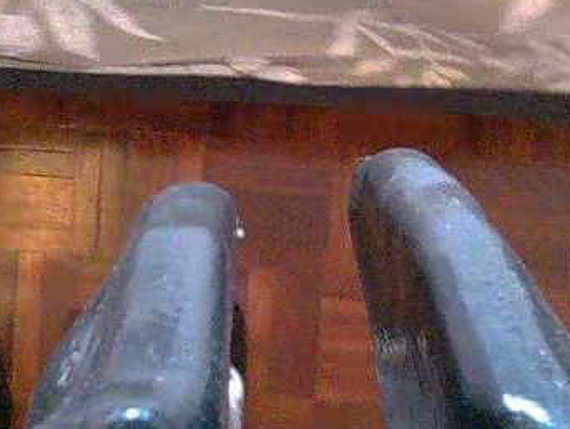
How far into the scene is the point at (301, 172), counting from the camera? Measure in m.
Close to 0.687 metres.
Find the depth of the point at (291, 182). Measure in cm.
Approximately 68.7 centimetres.
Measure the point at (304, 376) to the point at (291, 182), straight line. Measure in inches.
Estimated: 8.1 inches.
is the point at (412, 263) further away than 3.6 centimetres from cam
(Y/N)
Y
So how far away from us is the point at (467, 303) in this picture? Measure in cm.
6.2 centimetres.
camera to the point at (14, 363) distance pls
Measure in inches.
It's roughly 26.8 inches from the lens.
